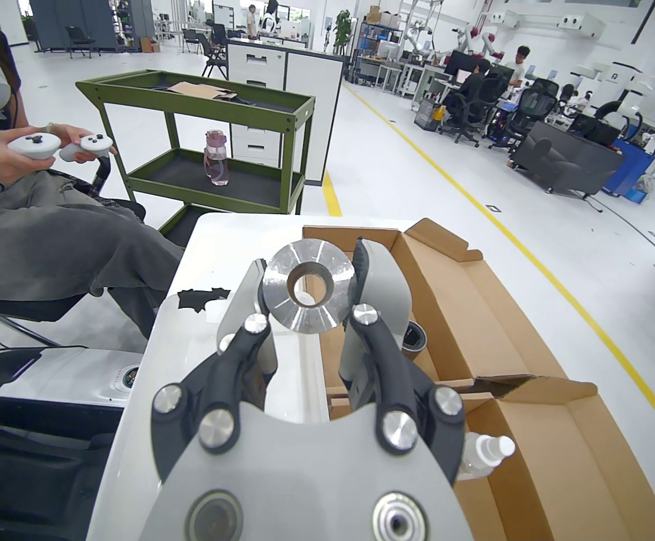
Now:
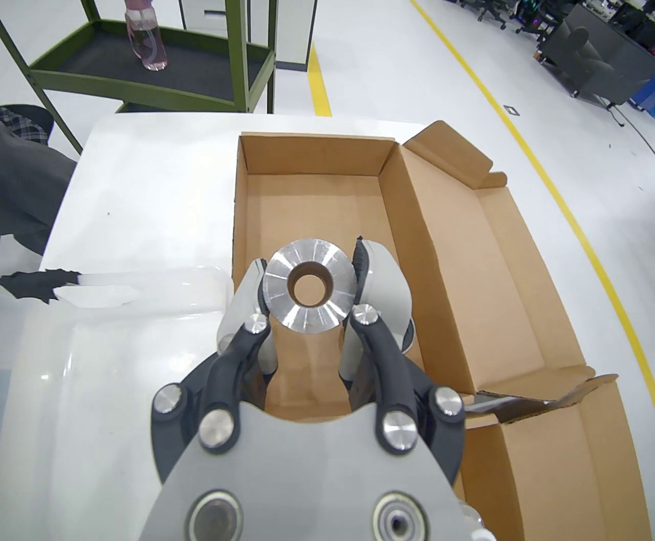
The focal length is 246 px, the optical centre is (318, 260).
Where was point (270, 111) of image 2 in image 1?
[297, 213]
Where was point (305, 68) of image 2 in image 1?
[320, 184]
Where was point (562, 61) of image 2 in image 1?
[532, 166]
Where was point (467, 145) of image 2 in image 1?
[448, 232]
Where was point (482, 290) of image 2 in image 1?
[471, 323]
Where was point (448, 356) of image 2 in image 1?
[452, 364]
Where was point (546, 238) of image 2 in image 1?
[547, 313]
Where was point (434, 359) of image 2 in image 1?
[444, 371]
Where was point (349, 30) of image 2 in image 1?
[354, 156]
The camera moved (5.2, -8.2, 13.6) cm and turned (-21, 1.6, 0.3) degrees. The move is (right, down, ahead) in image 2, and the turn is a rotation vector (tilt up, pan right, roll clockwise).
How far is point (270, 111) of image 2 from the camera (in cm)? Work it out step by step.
Same point in image 1: (297, 213)
Lens distortion: small
Corrected for the turn = (297, 213) rotated by (21, -1.6, -0.3) degrees = (286, 107)
Parallax in x = 286 - 270 = 16 px
Pixels from centre = 286 - 318 = -32 px
Depth = (focal length · move right - pixels from centre · move ahead) / parallax = (246 · 5.2 - (-32) · 13.6) / 16 = (1279.2 - (-435.2)) / 16 = 1714.4 / 16 = 107.2 cm
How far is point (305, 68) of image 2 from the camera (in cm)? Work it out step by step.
Same point in image 1: (320, 184)
Lens distortion: small
Corrected for the turn = (320, 184) rotated by (21, -1.6, -0.3) degrees = (312, 67)
Parallax in x = 312 - 305 = 7 px, too small to triangulate
Depth by eye ≈ 157.8 cm
